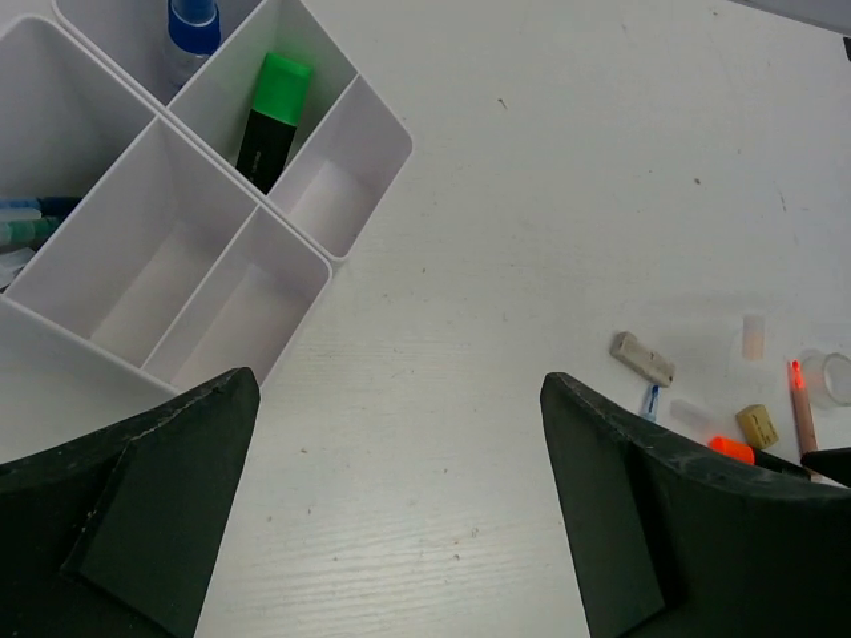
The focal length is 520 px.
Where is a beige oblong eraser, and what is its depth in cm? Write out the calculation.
Pixel: (642, 359)
Opposite edges: (615, 339), (671, 379)
Size in pixels = √((671 − 615)² + (379 − 339)²) = 69 px
Actual size ≈ 5.5 cm
Distance from the camera = focal length × actual size / size in pixels = 520 × 5.5 / 69 = 41.4 cm
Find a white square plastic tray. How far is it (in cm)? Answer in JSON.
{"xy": [181, 275], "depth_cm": 31.3}
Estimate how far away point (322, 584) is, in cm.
31.0
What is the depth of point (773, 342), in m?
0.473
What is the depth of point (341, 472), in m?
0.326
